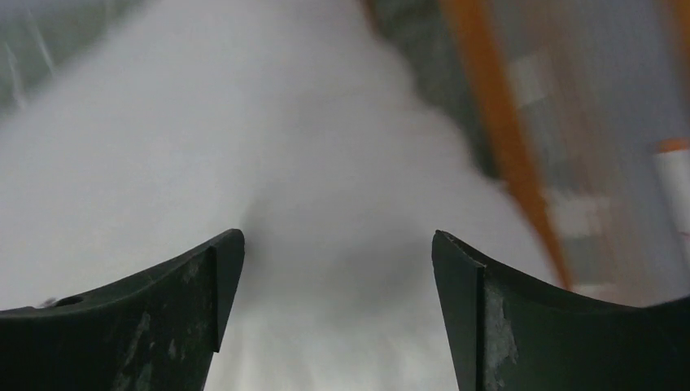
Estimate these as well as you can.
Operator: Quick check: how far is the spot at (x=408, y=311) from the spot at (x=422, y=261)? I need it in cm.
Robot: 2.7 cm
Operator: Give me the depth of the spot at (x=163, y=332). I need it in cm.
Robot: 8.5 cm
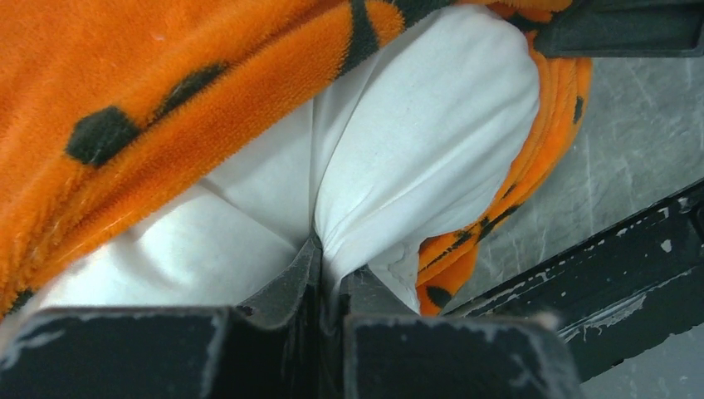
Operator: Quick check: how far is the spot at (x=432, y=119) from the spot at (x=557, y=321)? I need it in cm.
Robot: 30.1 cm
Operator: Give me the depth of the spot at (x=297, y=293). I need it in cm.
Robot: 8.8 cm
